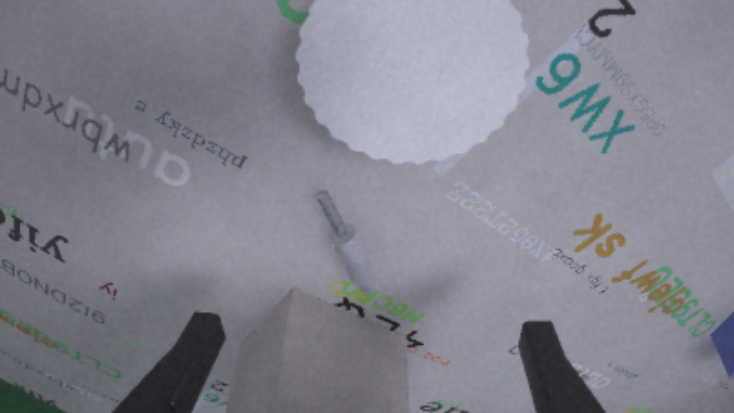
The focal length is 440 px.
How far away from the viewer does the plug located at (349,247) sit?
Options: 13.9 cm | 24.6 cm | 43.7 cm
13.9 cm
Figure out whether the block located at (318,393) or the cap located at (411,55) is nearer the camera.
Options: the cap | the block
the cap
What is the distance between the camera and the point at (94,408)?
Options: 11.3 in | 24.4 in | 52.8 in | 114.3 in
11.3 in
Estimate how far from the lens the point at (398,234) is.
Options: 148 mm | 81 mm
148 mm
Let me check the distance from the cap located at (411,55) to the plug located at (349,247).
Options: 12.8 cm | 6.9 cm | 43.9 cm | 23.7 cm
6.9 cm
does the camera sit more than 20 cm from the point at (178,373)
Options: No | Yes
No
